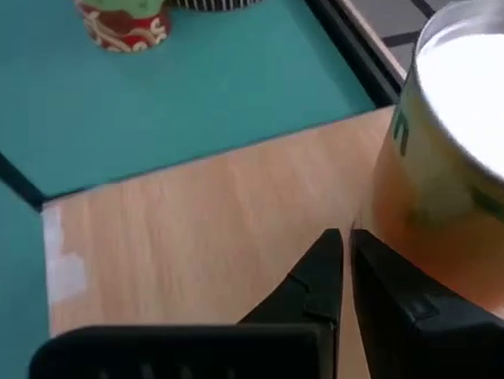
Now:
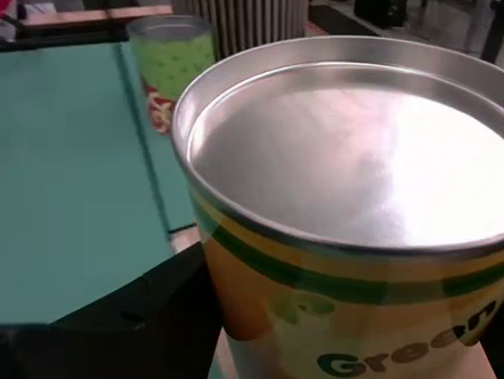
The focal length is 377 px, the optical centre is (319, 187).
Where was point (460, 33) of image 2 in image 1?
out of view
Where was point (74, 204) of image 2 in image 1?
out of view
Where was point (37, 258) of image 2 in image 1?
out of view
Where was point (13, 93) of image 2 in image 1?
out of view
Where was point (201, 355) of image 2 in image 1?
on the gripper
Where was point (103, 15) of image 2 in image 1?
out of view
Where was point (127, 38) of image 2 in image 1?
out of view
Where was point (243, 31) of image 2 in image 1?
out of view
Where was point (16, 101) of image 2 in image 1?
out of view
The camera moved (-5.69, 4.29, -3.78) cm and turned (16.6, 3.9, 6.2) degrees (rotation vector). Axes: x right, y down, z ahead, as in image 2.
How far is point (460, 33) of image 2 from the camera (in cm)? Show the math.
In image 1: out of view, so can't triangulate
Estimated depth ≈ 284.4 cm
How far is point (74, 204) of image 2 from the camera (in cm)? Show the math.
In image 1: out of view, so can't triangulate
Estimated depth ≈ 25.9 cm
